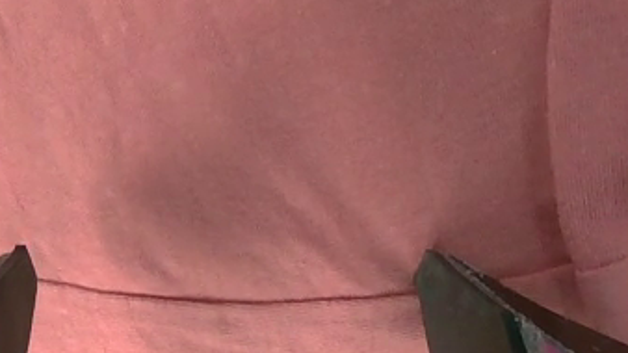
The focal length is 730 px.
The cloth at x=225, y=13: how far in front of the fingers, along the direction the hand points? That'd be 4.1 centimeters.
